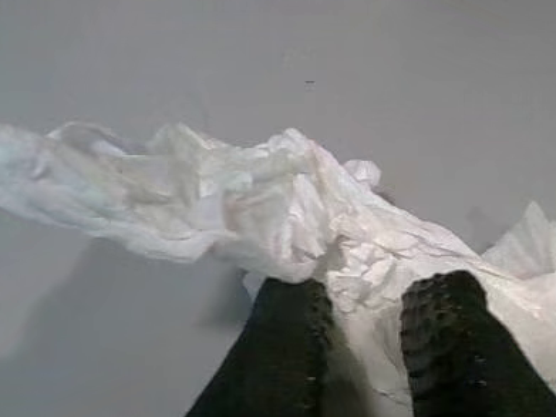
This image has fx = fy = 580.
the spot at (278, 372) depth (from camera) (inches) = 2.6
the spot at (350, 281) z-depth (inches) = 4.2
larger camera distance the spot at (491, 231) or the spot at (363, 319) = spot at (491, 231)
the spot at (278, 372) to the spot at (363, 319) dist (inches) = 1.6
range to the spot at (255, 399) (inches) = 2.5
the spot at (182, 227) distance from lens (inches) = 3.6
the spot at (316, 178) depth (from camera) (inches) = 4.5
